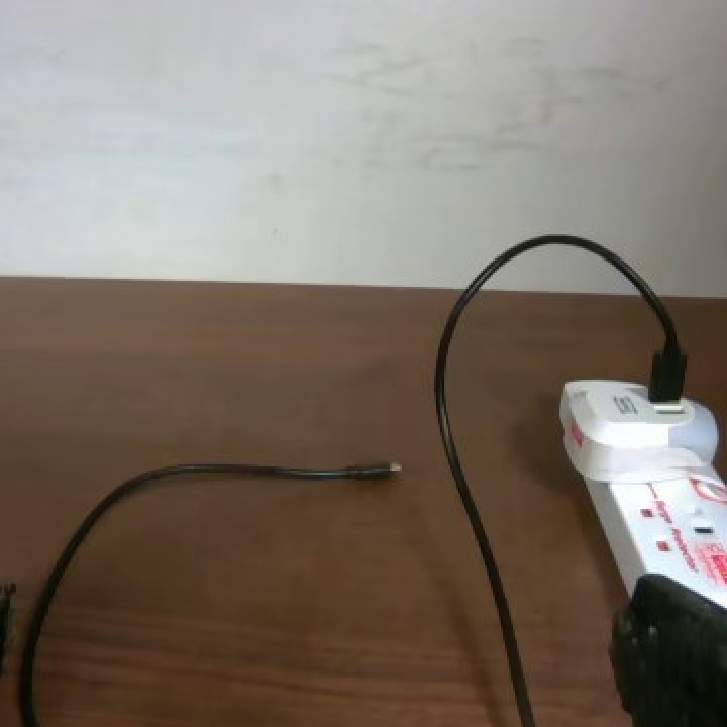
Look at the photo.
Tell me how far the end effector's fingertips are from the white adapter located at x=639, y=445. A rough figure will do.
11 in

